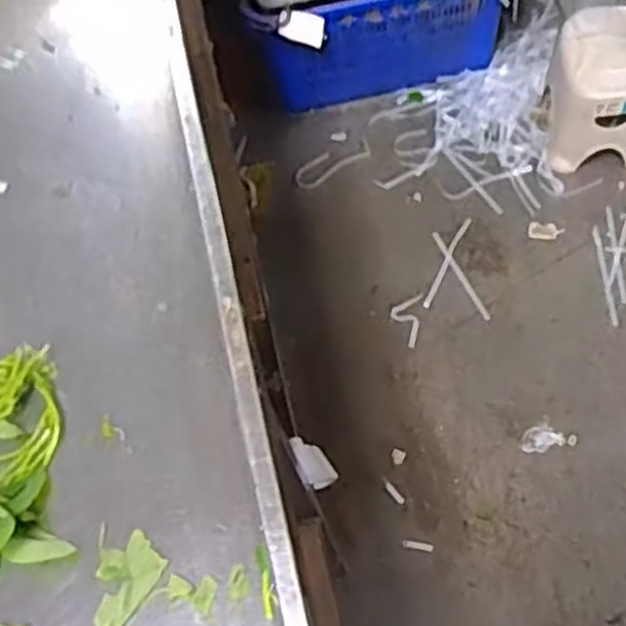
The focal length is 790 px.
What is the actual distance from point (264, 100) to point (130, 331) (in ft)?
3.714

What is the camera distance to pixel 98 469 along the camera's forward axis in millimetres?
769

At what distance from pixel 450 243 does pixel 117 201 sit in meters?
0.935

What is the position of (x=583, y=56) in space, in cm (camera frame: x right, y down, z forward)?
(55.8, -51.4, 165.9)

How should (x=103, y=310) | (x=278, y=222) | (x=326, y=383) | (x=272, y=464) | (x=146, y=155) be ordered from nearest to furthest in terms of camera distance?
1. (x=272, y=464)
2. (x=103, y=310)
3. (x=146, y=155)
4. (x=326, y=383)
5. (x=278, y=222)

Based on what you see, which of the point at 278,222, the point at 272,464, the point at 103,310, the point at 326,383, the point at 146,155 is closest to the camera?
the point at 272,464

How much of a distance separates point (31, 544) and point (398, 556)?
2.751 feet

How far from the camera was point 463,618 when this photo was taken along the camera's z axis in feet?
4.394

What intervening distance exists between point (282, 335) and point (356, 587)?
0.526 meters

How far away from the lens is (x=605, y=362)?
152.6 cm

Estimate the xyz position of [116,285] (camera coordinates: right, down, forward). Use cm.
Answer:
(-19.3, -2.0, 86.8)

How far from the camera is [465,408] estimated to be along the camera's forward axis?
1.546 metres

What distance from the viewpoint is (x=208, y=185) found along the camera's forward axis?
87.6 centimetres

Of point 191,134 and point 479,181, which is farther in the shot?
point 479,181

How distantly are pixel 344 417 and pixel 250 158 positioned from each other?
2.097ft

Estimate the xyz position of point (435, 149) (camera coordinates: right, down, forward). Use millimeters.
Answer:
(280, -353, 1823)

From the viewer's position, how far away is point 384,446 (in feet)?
4.986

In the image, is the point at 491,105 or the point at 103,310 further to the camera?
the point at 491,105

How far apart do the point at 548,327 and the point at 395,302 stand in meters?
0.320

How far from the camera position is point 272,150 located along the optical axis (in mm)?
1846

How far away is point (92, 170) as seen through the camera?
0.954 metres

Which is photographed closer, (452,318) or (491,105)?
(452,318)

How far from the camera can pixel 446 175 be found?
5.878ft
